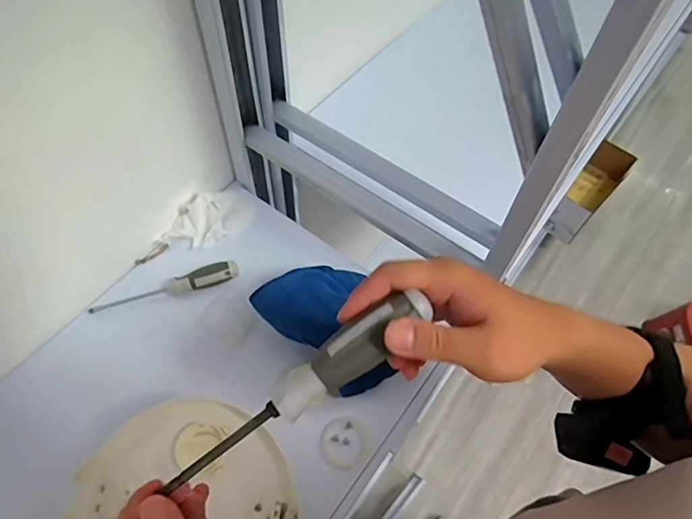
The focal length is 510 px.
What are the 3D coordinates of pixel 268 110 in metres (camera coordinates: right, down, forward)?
(-0.106, -0.202, 0.691)

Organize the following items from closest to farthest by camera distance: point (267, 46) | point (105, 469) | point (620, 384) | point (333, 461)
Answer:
point (620, 384), point (105, 469), point (333, 461), point (267, 46)

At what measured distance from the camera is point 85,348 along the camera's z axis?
639 mm

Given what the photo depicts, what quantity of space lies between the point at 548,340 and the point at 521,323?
0.022 m

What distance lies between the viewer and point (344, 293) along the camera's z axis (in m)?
0.613

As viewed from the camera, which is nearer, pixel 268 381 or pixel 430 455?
pixel 268 381

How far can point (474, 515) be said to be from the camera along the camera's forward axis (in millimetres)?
1417

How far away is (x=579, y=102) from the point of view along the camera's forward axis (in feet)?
2.298

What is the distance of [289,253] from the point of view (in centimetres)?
70.5

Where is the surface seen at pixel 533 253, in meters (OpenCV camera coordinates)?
(0.694, -0.021, 1.877)

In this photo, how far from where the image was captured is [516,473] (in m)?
1.432

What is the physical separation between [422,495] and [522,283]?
2.928ft

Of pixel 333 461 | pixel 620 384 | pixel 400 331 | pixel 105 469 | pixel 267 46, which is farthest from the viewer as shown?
pixel 267 46

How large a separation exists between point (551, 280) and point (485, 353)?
1779mm

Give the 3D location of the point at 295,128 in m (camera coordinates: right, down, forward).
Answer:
(-0.069, -0.179, 0.693)

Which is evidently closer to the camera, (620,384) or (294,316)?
(620,384)

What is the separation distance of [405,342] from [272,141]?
46.6 cm

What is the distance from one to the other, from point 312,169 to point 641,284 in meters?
1.660

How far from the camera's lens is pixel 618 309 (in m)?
1.883

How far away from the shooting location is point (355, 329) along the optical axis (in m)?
0.313

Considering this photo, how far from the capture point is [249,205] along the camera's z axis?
0.737 m

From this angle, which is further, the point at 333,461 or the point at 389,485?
the point at 389,485

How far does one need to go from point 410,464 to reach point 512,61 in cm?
131.9
